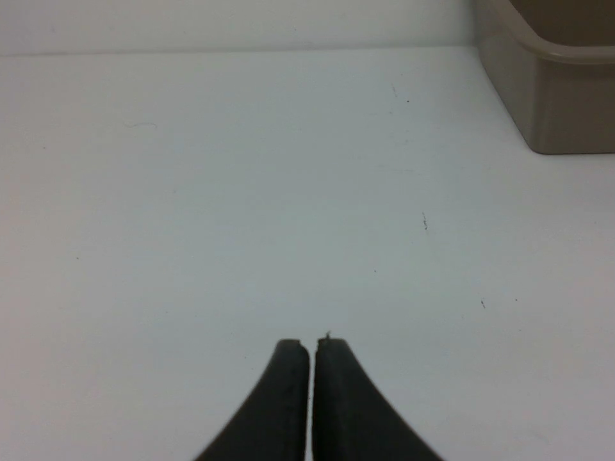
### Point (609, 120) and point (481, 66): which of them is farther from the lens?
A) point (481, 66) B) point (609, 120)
A

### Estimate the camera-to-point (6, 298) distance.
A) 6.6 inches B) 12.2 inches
B

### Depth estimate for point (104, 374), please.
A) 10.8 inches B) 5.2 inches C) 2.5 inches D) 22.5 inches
A

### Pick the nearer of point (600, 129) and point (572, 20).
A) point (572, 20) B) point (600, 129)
B

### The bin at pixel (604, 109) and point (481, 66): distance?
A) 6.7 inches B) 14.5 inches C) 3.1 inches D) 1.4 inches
A

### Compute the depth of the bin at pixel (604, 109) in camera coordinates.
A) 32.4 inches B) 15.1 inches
B

